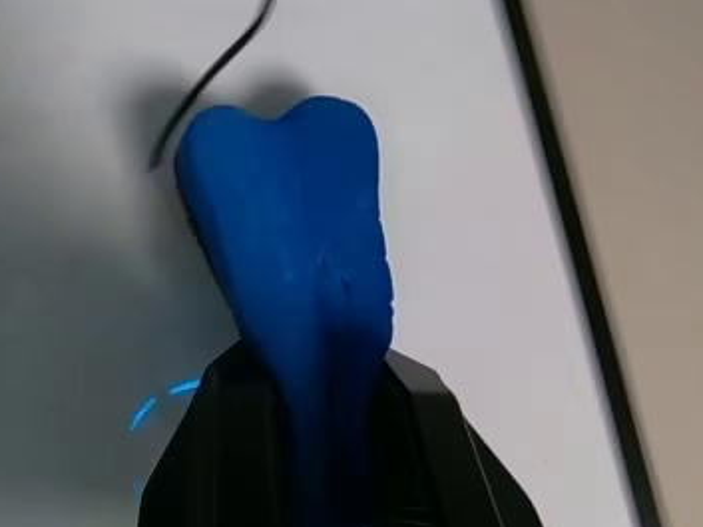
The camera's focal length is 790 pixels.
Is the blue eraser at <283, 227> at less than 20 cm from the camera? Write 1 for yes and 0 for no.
1

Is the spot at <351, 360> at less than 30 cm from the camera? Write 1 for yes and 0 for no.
1

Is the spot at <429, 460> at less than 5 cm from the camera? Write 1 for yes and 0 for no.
0

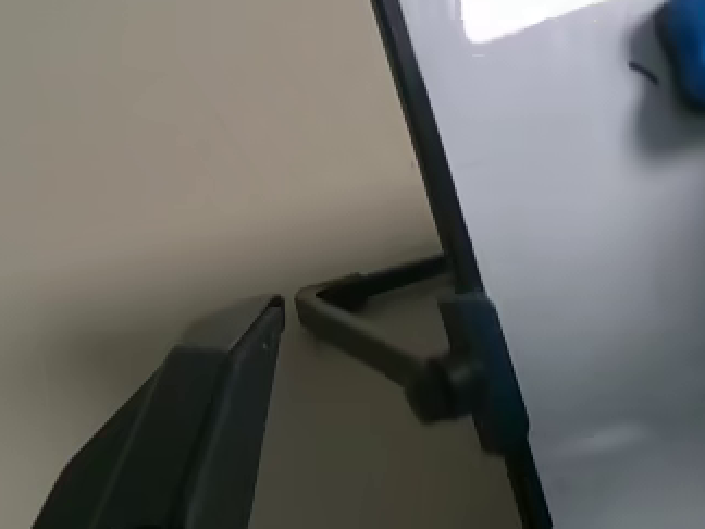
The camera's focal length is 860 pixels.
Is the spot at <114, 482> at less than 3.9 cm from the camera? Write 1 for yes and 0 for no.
0

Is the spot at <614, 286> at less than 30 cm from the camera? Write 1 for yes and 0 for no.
1

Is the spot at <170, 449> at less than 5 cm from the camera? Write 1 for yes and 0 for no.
0

